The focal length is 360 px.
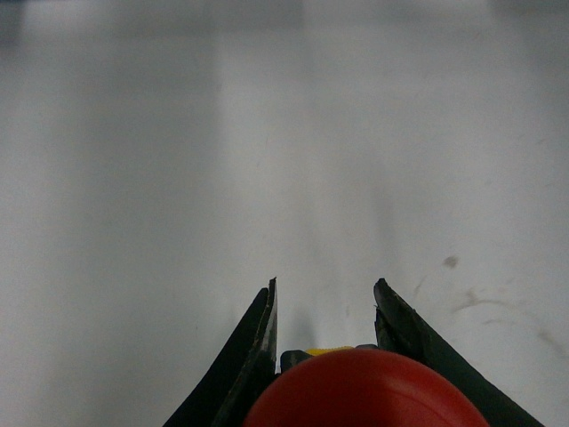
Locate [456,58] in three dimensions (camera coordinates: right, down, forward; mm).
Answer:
(86, -87, 190)

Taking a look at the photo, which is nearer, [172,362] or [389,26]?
[172,362]

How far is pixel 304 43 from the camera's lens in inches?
7.60

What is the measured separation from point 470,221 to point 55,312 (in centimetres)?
18.4

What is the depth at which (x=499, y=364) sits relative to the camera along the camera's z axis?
14.5 centimetres

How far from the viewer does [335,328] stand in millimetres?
148

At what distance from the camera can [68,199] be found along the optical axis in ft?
0.546

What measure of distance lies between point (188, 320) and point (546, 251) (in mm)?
157

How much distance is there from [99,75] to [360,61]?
137mm

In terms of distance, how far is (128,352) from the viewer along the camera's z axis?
0.146 metres

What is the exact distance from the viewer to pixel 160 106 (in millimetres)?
182

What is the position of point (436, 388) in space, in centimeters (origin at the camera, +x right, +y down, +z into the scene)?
(2.6, 3.0, 6.5)

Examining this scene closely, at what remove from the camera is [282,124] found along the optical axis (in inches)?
6.98

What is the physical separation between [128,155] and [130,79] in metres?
0.044

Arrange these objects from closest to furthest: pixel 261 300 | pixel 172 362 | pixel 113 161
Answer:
pixel 261 300
pixel 172 362
pixel 113 161

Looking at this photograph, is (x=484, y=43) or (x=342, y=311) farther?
(x=484, y=43)

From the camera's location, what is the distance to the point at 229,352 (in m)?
0.075
